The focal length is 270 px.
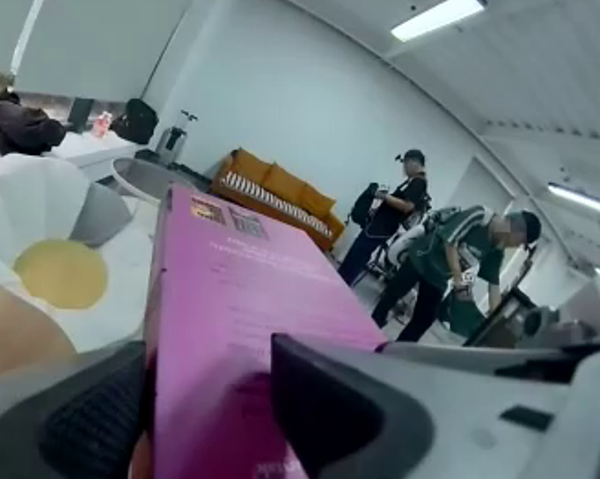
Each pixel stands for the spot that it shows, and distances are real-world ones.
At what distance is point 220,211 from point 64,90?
1603 millimetres

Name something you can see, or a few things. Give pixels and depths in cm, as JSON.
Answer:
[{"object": "book", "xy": [246, 326], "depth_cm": 11.7}]

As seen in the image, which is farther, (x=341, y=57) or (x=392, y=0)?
(x=341, y=57)

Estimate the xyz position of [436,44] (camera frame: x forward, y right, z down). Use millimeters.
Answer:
(2759, 1697, -2083)

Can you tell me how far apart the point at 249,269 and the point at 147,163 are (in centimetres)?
179.7

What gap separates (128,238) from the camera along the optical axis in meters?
1.07

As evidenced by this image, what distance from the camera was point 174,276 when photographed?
0.11 m

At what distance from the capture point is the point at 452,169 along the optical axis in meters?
4.22

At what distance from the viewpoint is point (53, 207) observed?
798mm

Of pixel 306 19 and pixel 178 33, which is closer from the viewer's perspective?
pixel 178 33

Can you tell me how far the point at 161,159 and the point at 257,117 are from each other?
1.35 metres

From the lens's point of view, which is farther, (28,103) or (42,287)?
(28,103)

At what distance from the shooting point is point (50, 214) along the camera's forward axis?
789 mm

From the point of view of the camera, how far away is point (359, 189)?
4.00m

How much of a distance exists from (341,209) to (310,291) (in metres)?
3.96

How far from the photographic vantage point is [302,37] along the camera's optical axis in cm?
306.9

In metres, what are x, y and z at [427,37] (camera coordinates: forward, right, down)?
(2.665, 1.558, -2.109)

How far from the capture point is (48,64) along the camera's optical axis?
0.75 metres
